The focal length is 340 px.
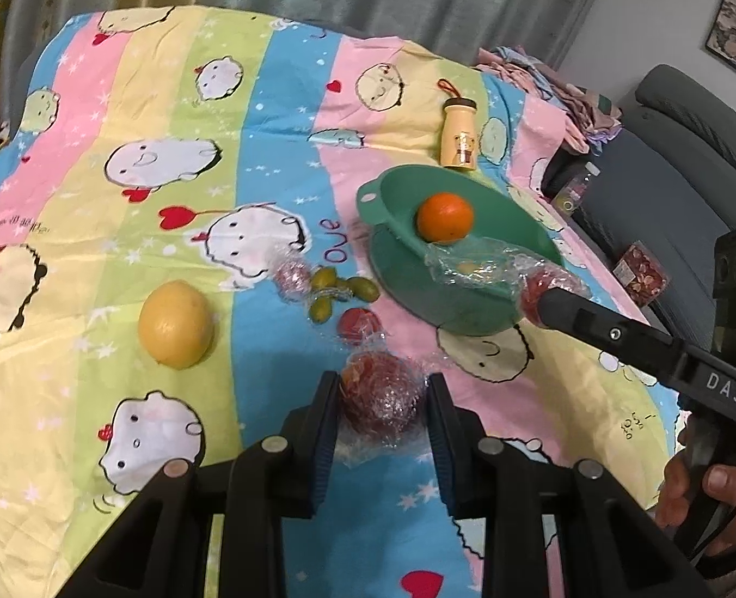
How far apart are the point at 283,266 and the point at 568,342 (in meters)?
0.318

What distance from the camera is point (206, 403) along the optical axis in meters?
0.193

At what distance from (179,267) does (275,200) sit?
0.145 meters

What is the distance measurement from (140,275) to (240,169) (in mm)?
210

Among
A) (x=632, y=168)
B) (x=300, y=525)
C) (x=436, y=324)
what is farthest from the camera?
(x=632, y=168)

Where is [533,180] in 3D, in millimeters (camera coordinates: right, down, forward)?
(420, -305, 743)

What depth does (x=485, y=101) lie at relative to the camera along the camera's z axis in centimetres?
59.9

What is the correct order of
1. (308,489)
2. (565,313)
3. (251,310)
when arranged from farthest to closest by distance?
(251,310)
(565,313)
(308,489)

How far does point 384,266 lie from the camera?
28.6 centimetres

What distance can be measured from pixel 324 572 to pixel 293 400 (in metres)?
0.115

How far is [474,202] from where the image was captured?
0.385 meters

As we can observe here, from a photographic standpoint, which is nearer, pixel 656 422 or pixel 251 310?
pixel 251 310

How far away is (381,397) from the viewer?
10.4 cm

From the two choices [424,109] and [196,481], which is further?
[424,109]

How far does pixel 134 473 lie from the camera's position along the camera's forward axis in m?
0.141

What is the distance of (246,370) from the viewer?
0.716 feet

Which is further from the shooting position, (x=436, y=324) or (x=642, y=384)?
(x=642, y=384)

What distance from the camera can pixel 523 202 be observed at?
636mm

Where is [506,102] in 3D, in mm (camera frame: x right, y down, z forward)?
(313, -454, 624)

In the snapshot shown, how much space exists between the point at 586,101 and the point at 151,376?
1.000 meters

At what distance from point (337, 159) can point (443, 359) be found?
336mm

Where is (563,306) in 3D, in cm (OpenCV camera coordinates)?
(8.8, 0.3, 13.3)

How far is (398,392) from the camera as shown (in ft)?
0.347
